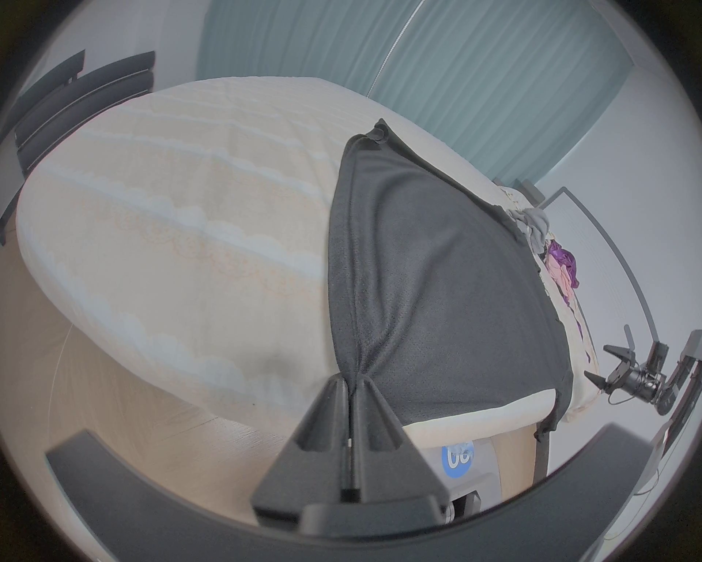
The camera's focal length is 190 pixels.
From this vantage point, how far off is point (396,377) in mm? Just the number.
106

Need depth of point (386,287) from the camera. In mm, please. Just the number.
132

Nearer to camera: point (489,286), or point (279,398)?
point (279,398)

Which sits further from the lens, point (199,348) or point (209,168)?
point (209,168)

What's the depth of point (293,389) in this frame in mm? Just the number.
87

